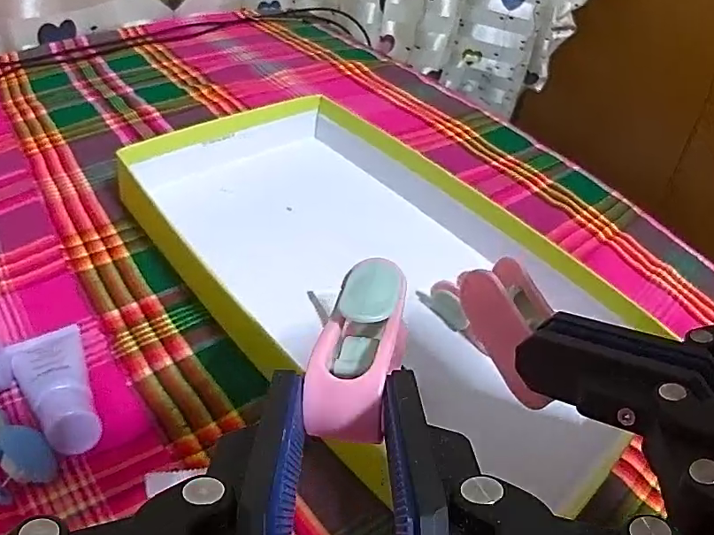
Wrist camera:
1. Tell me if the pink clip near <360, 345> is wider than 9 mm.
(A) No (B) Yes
(B)
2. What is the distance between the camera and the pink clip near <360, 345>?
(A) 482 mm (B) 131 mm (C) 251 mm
(B)
